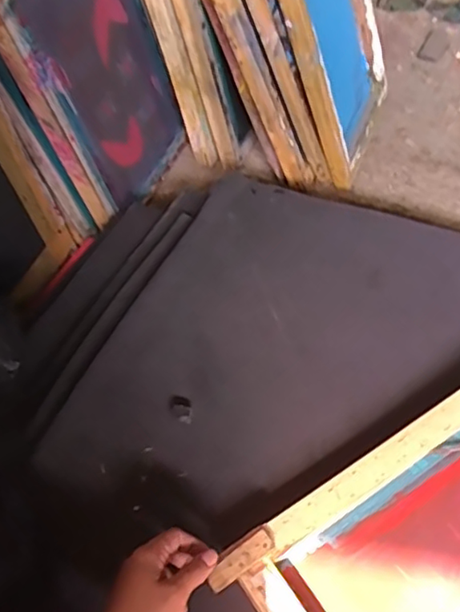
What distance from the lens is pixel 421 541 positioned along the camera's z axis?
639 millimetres

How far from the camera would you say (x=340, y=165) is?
112.5cm

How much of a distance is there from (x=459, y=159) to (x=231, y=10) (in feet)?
1.92

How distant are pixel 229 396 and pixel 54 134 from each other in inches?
19.72

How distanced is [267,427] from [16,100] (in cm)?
59.4

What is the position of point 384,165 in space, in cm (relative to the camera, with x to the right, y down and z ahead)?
(32.3, -29.4, 121.3)

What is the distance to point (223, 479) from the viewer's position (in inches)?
26.80

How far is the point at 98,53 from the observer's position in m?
0.98

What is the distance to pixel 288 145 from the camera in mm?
1096

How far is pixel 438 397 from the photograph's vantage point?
70.1 cm

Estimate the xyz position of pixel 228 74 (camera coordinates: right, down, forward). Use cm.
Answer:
(-0.2, -42.2, 107.1)

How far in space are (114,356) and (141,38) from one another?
0.62 meters

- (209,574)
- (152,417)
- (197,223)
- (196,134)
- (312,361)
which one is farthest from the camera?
(196,134)

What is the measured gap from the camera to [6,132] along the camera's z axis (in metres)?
0.86

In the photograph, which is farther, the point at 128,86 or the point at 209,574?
the point at 128,86

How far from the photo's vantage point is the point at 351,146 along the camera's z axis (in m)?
1.20

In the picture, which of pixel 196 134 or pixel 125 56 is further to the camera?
pixel 196 134

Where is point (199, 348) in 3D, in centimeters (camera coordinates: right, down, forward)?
(-4.1, 5.9, 80.1)

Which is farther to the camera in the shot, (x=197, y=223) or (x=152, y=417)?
(x=197, y=223)

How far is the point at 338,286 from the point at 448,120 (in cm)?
64.9

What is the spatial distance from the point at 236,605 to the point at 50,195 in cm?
68.2

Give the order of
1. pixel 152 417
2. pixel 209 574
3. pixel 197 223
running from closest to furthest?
1. pixel 209 574
2. pixel 152 417
3. pixel 197 223

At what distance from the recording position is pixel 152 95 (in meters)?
1.12
